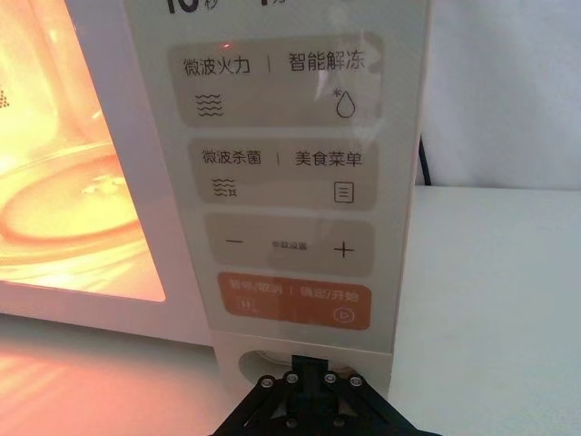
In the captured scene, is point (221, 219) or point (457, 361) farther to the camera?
point (457, 361)

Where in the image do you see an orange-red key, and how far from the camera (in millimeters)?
[293, 302], 138 millimeters

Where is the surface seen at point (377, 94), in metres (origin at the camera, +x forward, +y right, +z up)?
(0.092, 0.022, 0.034)

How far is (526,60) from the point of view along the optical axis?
0.329m

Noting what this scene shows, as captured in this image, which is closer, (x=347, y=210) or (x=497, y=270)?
(x=347, y=210)

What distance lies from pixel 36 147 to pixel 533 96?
537 millimetres

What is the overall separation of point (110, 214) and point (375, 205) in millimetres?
260

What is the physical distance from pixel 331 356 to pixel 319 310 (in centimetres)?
2.9

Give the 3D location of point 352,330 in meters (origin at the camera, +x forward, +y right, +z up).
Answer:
(0.138, 0.023, -0.041)

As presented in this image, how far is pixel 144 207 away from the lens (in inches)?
5.33

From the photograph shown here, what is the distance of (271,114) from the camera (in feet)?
0.332

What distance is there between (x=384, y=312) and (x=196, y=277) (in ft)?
0.244

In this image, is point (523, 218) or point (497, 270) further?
point (523, 218)

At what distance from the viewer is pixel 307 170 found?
108mm

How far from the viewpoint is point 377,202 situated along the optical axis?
0.354 feet

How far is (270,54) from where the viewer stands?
3.66 inches

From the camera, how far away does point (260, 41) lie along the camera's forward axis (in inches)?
3.62

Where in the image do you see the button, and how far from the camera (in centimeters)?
(260,361), 16.7 centimeters

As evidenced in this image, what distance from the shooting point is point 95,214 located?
11.84 inches
